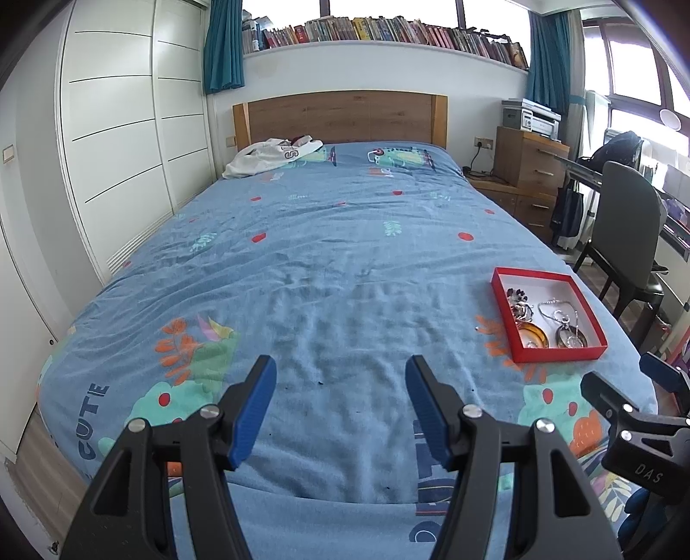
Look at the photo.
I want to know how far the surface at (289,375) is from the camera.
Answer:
about 342 millimetres
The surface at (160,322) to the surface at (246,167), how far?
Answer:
about 1247 millimetres
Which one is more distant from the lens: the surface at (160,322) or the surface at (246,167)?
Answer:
the surface at (246,167)
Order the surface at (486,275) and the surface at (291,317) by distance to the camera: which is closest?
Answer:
the surface at (291,317)
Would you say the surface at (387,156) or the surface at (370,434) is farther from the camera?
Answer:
the surface at (387,156)
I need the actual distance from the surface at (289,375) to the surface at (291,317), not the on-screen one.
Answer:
about 110 millimetres
